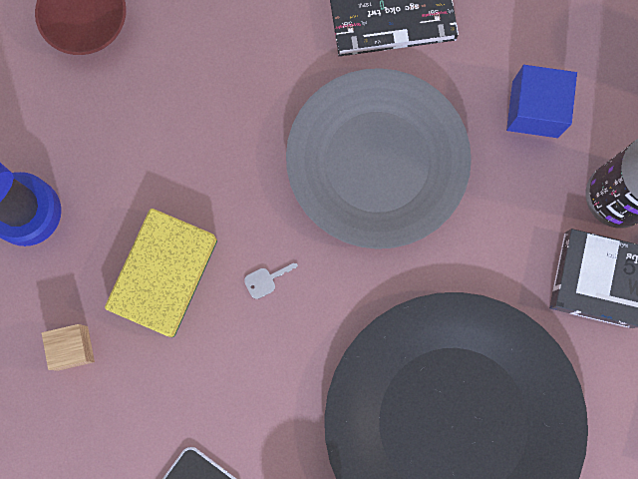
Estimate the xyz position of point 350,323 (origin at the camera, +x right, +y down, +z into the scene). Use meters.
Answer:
(0.031, 0.084, 0.932)

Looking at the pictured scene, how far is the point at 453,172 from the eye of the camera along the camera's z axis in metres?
0.941

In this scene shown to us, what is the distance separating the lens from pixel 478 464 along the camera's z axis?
0.908 meters

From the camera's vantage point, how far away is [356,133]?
959 mm

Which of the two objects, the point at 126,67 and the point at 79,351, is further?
the point at 126,67

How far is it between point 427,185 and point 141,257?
0.970ft

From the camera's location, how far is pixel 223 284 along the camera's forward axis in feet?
3.077

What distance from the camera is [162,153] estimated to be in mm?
958

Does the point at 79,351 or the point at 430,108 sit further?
the point at 430,108

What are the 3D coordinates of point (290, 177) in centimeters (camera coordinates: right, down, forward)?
(-2.8, -6.2, 93.3)

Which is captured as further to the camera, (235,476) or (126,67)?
(126,67)

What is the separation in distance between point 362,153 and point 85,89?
0.969ft

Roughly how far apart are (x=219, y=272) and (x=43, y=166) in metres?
0.213

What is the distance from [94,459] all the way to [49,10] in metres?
0.460

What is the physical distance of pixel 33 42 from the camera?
976mm

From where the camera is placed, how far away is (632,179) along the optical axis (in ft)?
2.693

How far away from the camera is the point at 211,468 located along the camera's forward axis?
902mm

